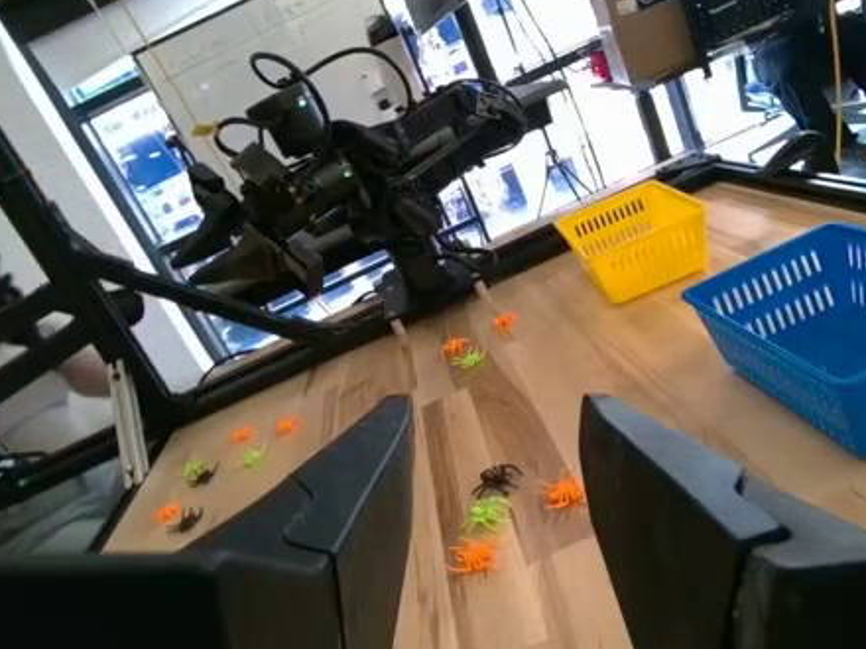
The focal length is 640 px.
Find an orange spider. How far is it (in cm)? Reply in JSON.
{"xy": [475, 555], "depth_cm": 36.3}
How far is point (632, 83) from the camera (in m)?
2.381
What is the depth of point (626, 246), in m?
0.548
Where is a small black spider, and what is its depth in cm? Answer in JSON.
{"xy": [496, 476], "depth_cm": 42.2}
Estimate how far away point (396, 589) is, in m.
0.087
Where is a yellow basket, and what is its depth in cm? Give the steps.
Pixel: (654, 238)
Endpoints: (584, 264), (703, 212)
Span in pixels = √((703 - 584)² + (264 - 212)²) = 130 px
Actual span ≈ 10.7 cm
Depth = focal length · actual span / span in pixels = 640 · 10.7 / 130 = 52.7 cm
